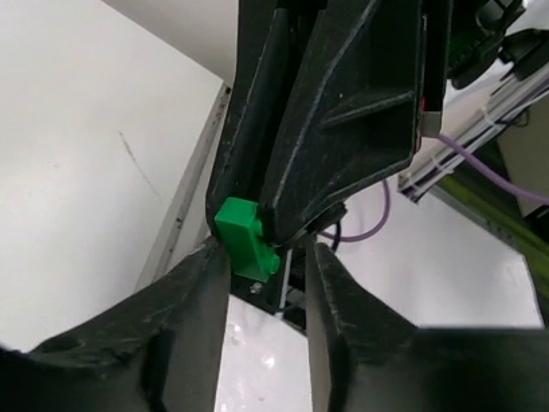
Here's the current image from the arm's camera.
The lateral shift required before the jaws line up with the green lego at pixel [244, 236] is 4 mm left.
